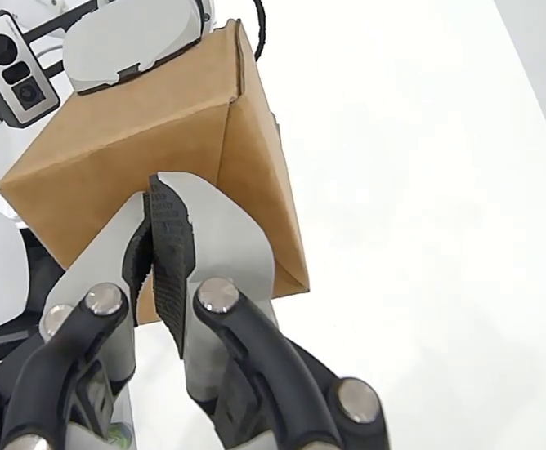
viewer distance to pixel column 181, row 53	14.4 centimetres
the table seen at column 453, row 111 range from camera	55.5 centimetres
the carton seen at column 134, row 153 distance from lens	11.3 centimetres
depth to pixel column 418, row 85	56.1 centimetres
camera range to pixel column 376, row 153	55.0 centimetres
depth reading for pixel column 490, row 233	53.3 centimetres
